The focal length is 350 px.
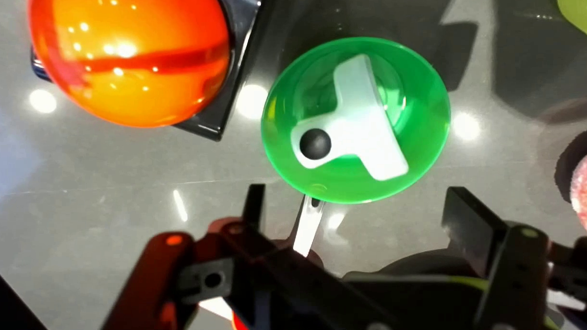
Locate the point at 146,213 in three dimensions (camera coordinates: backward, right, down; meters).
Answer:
(-0.352, -0.147, 0.048)

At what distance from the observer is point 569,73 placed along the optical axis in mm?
244

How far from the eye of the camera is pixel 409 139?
243mm

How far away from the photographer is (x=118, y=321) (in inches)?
3.08

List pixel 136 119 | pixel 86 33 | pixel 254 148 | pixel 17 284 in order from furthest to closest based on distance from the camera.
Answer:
pixel 17 284, pixel 254 148, pixel 136 119, pixel 86 33

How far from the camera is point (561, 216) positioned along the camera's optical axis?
0.31 metres

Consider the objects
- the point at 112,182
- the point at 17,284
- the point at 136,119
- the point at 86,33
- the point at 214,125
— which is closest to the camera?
the point at 86,33

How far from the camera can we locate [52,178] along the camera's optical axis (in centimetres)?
33.8

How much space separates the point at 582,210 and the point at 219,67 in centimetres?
27.5

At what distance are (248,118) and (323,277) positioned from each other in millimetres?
212

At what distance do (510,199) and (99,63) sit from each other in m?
0.32

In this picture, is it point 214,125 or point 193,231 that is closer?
point 214,125

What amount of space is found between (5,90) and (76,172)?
0.09 meters

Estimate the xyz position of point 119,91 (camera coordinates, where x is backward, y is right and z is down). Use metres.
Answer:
(-0.155, -0.077, -0.032)

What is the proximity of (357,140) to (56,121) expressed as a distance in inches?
10.13

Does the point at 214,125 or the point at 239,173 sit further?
the point at 239,173

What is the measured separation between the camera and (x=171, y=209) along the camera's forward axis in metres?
0.35

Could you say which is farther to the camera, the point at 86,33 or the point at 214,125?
the point at 214,125

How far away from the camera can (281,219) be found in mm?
340

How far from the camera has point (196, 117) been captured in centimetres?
20.2

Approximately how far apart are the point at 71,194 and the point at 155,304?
32.4 centimetres

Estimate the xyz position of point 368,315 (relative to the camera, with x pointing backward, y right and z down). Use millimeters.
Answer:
(-73, 15, 31)

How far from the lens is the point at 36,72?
19.2 centimetres
